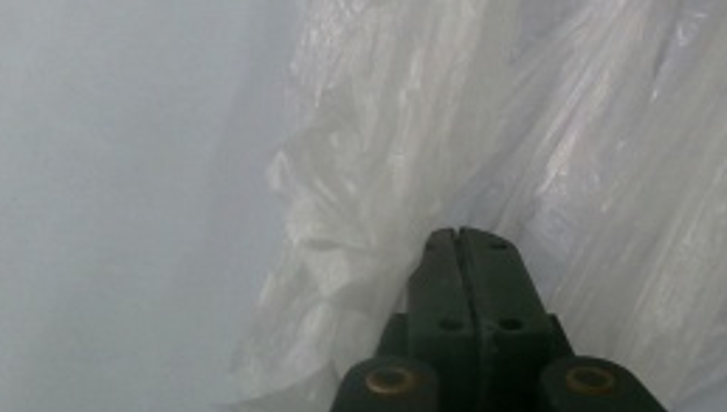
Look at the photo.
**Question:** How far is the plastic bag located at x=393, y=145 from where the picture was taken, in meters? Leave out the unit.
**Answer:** 0.117

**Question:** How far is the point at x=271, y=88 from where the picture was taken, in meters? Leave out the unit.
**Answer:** 0.133

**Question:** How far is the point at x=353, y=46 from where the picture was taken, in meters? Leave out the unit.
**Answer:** 0.124

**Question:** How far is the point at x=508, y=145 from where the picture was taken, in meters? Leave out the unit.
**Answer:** 0.126

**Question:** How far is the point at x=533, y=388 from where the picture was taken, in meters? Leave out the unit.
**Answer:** 0.076

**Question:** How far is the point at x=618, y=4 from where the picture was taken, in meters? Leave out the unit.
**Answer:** 0.129

